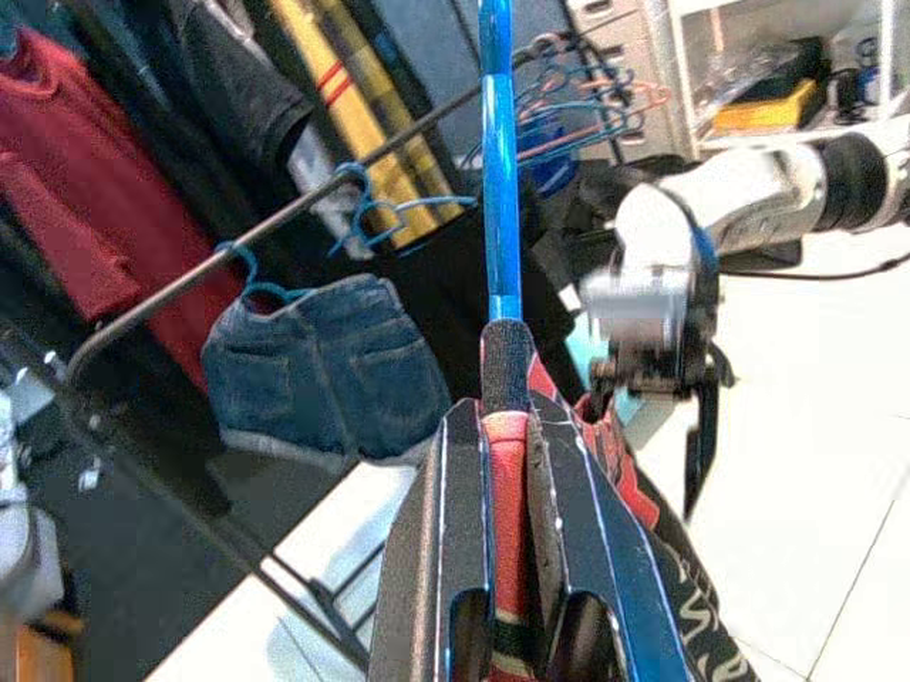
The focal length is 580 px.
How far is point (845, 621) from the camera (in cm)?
90.9
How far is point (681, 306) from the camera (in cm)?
30.0
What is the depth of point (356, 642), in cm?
108.1
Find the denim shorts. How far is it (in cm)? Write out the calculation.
Position in the image: (320, 364)
Endpoints: (211, 402), (435, 359)
Span in the image = sqrt((435 - 211)^2 + (402 - 359)^2) = 228 px
Real span: about 34.6 cm
Depth = focal length * real span / span in the image = 580 * 34.6 / 228 = 88.0 cm
